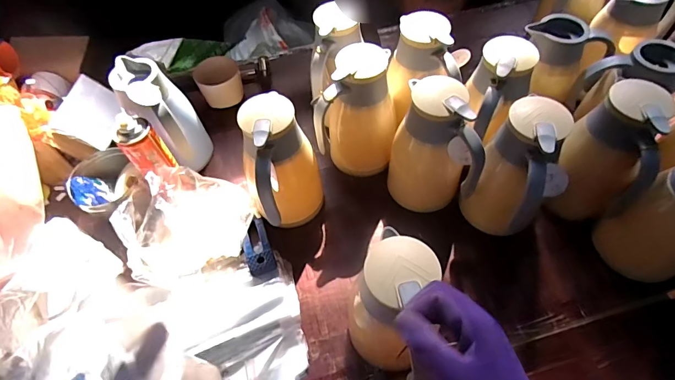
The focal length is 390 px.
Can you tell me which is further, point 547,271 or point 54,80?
point 54,80

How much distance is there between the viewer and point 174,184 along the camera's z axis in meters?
0.67

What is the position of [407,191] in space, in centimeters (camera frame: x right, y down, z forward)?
(13.2, 0.3, 73.3)

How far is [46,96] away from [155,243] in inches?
15.93

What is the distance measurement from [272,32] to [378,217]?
83.0cm

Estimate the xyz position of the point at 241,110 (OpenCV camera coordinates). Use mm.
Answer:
(-151, -124, 607)

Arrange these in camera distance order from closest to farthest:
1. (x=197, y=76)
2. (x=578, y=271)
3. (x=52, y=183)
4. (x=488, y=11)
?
(x=578, y=271)
(x=52, y=183)
(x=197, y=76)
(x=488, y=11)

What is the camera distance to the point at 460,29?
120.3 cm

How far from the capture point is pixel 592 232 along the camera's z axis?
0.69m

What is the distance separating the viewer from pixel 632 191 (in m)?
0.60

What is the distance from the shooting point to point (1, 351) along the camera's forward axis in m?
0.58

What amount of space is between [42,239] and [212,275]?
0.30 meters

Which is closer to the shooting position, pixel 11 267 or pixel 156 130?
pixel 11 267

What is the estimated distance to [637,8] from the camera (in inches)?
31.06

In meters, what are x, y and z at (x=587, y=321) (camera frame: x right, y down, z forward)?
(0.405, 0.212, 0.623)

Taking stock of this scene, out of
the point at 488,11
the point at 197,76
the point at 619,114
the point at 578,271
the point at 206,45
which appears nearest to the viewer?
the point at 619,114

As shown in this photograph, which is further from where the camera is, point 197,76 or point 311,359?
point 197,76

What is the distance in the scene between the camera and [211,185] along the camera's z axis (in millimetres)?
734

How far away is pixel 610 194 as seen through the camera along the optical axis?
626 millimetres

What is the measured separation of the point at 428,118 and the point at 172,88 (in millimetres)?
492

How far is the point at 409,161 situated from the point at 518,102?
0.20 meters

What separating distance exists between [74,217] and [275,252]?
1.462 ft

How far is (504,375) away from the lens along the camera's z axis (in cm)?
28.4
